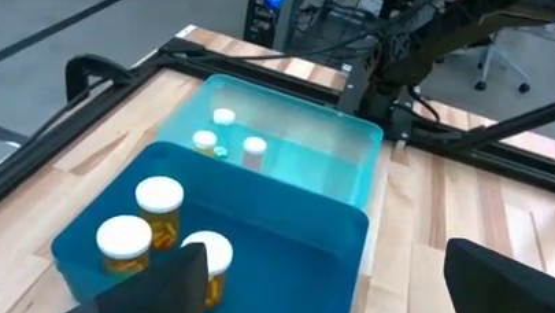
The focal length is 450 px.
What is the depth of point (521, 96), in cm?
332.6
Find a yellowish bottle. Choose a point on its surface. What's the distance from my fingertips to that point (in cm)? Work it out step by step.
Where the fingertips would meet: at (325, 260), depth: about 11.0 cm
Yellowish bottle: at (159, 192), depth: about 43.8 cm
Forward = object depth - fingertip depth = 43.8 - 11.0 = 32.8 cm
Right of the fingertips: about -13.3 cm
Down from the fingertips: about -0.9 cm
Total distance = sqrt(forward^2 + right^2 + down^2) = sqrt(32.8^2 + (-13.3)^2 + (-0.9)^2) = 35.4 cm
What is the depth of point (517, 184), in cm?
70.9
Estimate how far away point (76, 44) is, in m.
2.611
